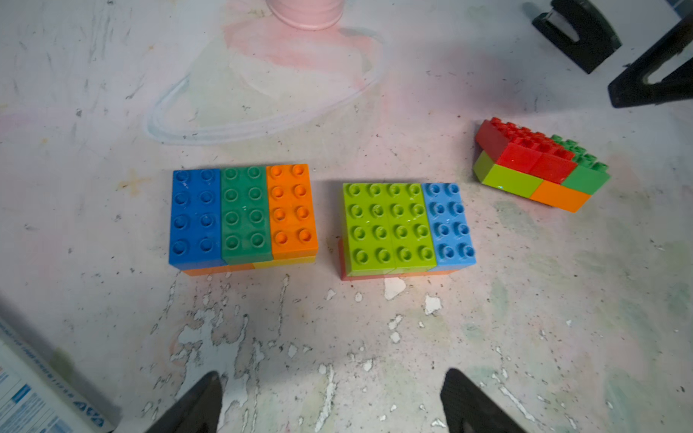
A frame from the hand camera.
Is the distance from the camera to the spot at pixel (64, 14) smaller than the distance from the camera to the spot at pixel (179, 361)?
Nope.
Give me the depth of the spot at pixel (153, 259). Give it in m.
The spot at pixel (153, 259) appears at a camera distance of 0.187 m.
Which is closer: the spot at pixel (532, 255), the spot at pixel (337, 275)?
From the camera's viewpoint, the closer of the spot at pixel (532, 255) and the spot at pixel (337, 275) is the spot at pixel (337, 275).
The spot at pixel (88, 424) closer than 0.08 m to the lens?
Nope.
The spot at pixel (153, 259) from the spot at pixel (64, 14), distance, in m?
distance from the spot at pixel (153, 259) to the spot at pixel (64, 14) is roughly 0.270 m
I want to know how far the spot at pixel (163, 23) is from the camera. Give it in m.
The distance from the camera to the spot at pixel (163, 23) is 0.269 m.
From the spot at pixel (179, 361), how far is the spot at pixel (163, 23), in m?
Taking depth into account, the spot at pixel (179, 361) and the spot at pixel (163, 23) are 0.314 m apart.
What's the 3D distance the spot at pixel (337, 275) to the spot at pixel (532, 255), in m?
Straight-line distance, the spot at pixel (337, 275) to the spot at pixel (532, 255): 0.188 m.
